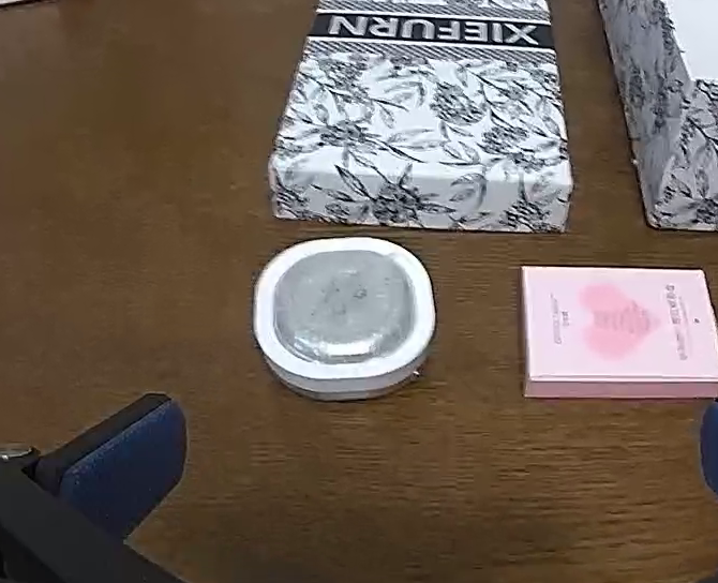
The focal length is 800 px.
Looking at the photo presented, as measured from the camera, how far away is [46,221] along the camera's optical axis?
0.45m

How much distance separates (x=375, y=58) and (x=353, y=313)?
19.3 cm

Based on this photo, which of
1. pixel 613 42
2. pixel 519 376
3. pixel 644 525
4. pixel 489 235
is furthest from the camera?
pixel 613 42

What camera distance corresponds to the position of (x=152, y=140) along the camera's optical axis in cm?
49.4

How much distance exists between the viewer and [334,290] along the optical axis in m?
0.37

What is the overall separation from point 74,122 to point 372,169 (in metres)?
0.23

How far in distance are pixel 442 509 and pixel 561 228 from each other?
0.18 metres

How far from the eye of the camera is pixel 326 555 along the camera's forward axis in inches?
12.65

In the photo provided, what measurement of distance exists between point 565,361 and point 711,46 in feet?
1.08

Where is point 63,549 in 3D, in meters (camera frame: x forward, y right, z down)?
(0.076, -0.031, 0.027)

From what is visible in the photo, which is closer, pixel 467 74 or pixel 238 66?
pixel 467 74

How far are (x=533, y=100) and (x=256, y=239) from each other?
17.6 centimetres

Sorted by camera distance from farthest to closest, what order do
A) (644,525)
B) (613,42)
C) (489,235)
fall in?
1. (613,42)
2. (489,235)
3. (644,525)

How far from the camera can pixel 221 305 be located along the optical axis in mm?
408

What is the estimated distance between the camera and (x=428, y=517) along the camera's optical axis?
0.33 m

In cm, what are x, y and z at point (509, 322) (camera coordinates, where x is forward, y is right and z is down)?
(39.3, 7.4, 1.6)

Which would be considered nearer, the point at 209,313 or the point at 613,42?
the point at 209,313

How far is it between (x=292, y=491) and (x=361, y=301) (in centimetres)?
9.1

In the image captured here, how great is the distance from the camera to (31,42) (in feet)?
1.91

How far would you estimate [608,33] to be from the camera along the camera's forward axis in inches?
21.29

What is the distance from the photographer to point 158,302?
410mm

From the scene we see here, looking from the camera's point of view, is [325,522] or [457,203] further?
[457,203]

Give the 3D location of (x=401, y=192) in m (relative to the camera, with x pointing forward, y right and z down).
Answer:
(0.419, 0.022, -0.052)
